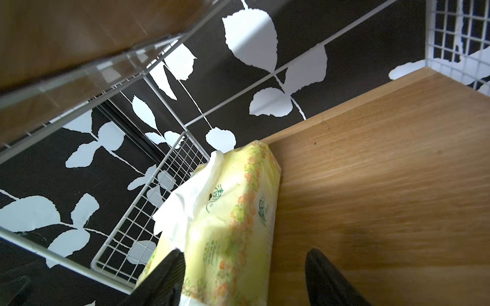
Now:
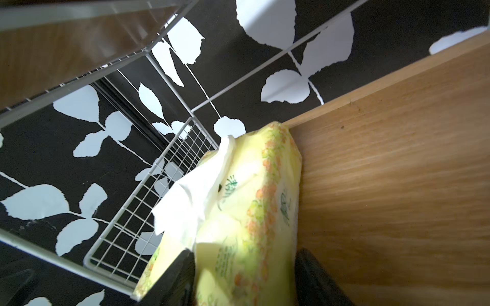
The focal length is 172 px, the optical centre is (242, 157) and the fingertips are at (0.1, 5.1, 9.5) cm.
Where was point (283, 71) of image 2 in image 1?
[269, 88]
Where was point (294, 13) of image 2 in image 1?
[276, 41]
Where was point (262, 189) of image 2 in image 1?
[243, 196]
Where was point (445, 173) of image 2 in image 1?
[382, 183]
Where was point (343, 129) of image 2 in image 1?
[315, 145]
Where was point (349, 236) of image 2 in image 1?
[314, 234]
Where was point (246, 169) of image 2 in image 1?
[231, 180]
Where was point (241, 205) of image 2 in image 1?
[226, 208]
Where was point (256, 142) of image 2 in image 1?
[240, 157]
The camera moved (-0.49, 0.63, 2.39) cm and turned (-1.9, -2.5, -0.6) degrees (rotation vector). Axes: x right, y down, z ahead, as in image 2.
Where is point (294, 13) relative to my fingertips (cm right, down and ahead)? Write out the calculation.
Same point in image 1: (276, 41)
Lens distortion: small
With the camera's turn undone = (276, 41) rotated by (1.9, 2.5, 0.6) degrees = (286, 32)
Disparity in y = 32 - 13 = 19 px
Pixels from centre = 32 - 157 = -125 px
Depth = (focal length * move down - pixels from centre * move ahead) / disparity = (172 * 0.63 - (-125) * 2.39) / 19 = (108.36 - (-298.75)) / 19 = 407.11 / 19 = 21.4 cm
Right of the camera: about 6.5 cm
Down from the camera: about -16.8 cm
From the fingertips = (right, down, depth) - fingertips = (6.5, -16.8, 21.4) - (0.1, 5.1, 9.5) = (6.4, -21.9, 11.9) cm
Between the fingers? no
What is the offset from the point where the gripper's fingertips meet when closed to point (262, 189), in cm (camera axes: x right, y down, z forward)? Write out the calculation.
Same point in image 1: (243, 196)
Lens distortion: small
With the camera's turn undone = (243, 196) rotated by (1.9, 2.5, 0.6) degrees = (250, 190)
Disparity in x = 250 - 262 = -12 px
Pixels from centre = 250 - 242 = 8 px
Depth = (focal length * move right - pixels from centre * move ahead) / disparity = (172 * (-0.49) - 8 * 2.39) / (-12) = (-84.28 - 19.12) / (-12) = -103.4 / (-12) = 8.6 cm
Right of the camera = (x - centre x) * depth / focal length = (262 - 242) * 8.6 / 172 = 1.0 cm
Down from the camera = (y - centre y) * depth / focal length = (189 - 157) * 8.6 / 172 = 1.6 cm
From the fingertips = (right, down, depth) - fingertips = (1.0, 1.6, 8.6) - (0.1, 5.1, 9.5) = (0.9, -3.5, -0.9) cm
Between the fingers? no
